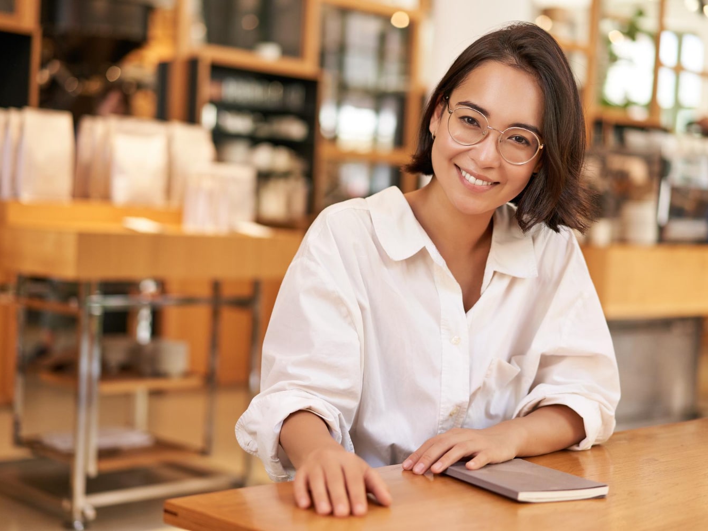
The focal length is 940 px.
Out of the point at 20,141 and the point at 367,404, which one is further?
the point at 20,141

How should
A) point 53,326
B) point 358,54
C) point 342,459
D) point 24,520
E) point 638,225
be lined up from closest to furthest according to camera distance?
point 342,459
point 24,520
point 638,225
point 53,326
point 358,54

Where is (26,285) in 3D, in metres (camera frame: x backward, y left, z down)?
(-3.43, 1.20, 0.07)

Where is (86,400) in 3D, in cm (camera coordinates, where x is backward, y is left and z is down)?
(-301, 86, 43)

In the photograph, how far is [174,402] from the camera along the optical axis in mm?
5230

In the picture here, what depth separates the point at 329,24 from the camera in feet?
21.1

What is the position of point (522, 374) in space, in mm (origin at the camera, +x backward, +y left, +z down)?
(-1509, -270, 174)

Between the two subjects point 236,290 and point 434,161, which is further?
point 236,290

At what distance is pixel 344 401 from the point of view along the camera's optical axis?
1.33 meters

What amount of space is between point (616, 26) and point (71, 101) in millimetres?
3279

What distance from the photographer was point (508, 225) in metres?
1.56

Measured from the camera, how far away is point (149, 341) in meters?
3.51

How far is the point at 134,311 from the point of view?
5403 mm

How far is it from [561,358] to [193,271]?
1.75m

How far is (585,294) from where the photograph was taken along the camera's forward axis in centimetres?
151

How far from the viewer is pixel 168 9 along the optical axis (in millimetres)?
5592

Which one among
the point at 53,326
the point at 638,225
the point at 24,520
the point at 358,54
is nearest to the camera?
the point at 24,520

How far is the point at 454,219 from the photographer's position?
150 cm

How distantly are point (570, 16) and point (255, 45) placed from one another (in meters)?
1.95

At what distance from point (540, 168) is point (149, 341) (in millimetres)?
2335

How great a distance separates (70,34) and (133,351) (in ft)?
8.71

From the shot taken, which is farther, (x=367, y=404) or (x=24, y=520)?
(x=24, y=520)

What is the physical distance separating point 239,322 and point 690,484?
4.74 metres
